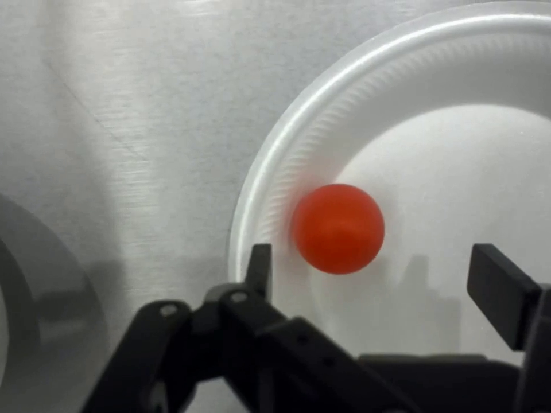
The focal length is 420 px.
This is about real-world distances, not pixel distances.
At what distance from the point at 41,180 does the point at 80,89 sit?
0.05 metres

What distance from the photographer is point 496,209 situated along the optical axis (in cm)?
19.7

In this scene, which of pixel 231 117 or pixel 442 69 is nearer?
pixel 442 69

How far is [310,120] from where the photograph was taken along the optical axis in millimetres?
174

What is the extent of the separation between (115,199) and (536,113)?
0.663 ft

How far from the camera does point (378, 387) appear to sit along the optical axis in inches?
2.99

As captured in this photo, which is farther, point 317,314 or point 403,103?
point 317,314

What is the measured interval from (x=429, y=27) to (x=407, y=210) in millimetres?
81

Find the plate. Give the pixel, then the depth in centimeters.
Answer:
(494,160), 19.2 centimeters

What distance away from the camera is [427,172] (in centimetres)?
19.6

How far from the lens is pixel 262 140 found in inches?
7.88

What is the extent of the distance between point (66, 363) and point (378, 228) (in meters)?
0.19

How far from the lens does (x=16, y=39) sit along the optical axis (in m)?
0.20

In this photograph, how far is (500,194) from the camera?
0.20 metres

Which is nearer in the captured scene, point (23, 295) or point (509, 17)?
point (509, 17)

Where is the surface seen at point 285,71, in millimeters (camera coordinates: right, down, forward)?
(5, -62, 194)

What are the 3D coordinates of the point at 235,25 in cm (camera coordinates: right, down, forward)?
(-1.8, -8.2, 19.2)

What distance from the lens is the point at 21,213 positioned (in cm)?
21.8
